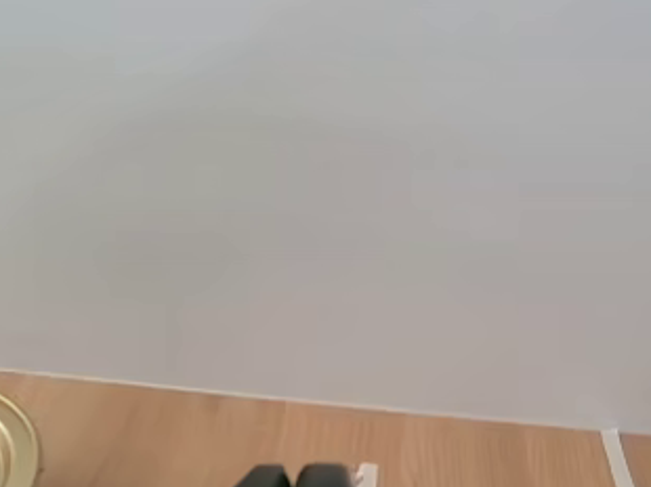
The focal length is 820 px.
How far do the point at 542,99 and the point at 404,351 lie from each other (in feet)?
0.622

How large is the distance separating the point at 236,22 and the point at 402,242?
163 mm

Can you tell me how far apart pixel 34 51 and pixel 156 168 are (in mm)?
94

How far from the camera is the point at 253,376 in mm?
569

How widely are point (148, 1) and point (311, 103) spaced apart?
106 mm

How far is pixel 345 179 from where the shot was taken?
1.634 feet

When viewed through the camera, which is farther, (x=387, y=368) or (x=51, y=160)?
(x=387, y=368)

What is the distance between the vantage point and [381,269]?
0.521 meters

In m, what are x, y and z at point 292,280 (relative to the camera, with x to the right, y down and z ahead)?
(-0.020, 0.024, 0.533)

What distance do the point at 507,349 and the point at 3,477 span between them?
31.0 centimetres

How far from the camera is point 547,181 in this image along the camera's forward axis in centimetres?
48.3

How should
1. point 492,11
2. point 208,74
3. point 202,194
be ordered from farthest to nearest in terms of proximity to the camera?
point 202,194 → point 208,74 → point 492,11

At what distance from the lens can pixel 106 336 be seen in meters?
0.569

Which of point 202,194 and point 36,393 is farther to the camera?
point 36,393

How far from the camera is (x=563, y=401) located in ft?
1.793

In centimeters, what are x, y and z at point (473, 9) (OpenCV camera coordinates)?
(8.1, -12.8, 44.6)

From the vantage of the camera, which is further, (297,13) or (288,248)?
(288,248)

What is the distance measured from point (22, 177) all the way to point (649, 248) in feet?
1.286

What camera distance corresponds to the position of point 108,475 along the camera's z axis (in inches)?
19.55

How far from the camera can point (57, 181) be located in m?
0.523

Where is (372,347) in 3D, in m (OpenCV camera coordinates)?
(0.032, 0.070, 0.547)

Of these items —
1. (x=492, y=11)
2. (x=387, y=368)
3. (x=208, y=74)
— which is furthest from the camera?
(x=387, y=368)

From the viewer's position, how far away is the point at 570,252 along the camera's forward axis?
500 mm
